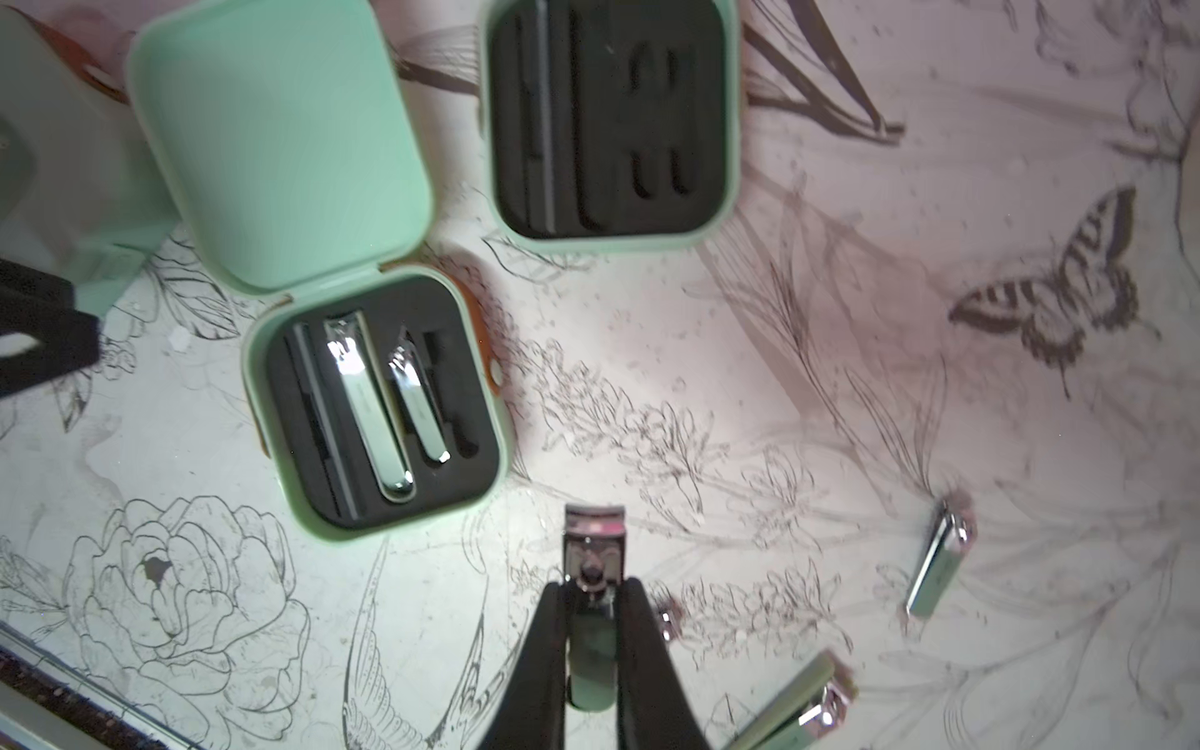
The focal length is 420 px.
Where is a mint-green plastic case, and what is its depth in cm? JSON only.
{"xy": [264, 89], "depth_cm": 18.0}
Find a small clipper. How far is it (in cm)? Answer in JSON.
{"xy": [344, 332], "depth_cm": 19.6}
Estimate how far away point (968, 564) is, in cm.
20.4
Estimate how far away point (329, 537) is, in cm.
19.8
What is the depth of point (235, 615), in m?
0.22
